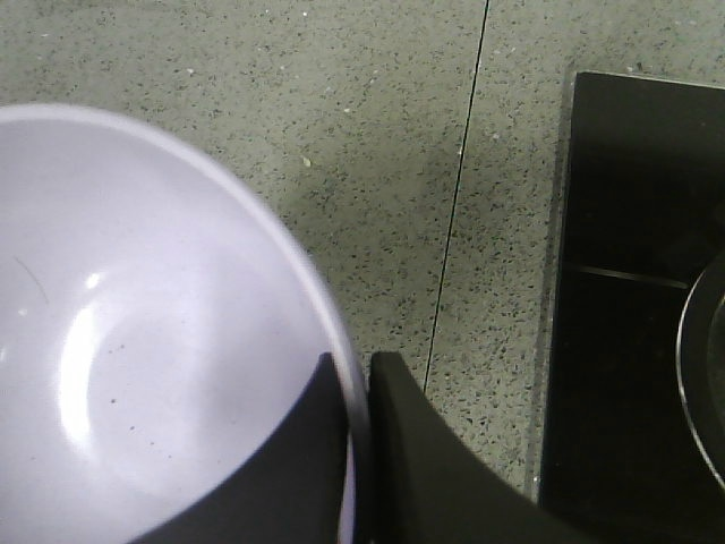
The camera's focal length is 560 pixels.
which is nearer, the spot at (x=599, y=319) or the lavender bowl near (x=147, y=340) The lavender bowl near (x=147, y=340).
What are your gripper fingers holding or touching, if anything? The rim of a pale lavender bowl.
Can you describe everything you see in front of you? A pale, whitish-lavender bowl fills the lower left, with dark gripper fingers at its rim. It is over a speckled grey-green surface crossed by a thin dark seam. On the right is a black area with part of a round, metallic-rimmed object at the edge.
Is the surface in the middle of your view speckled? Yes, it's speckled.
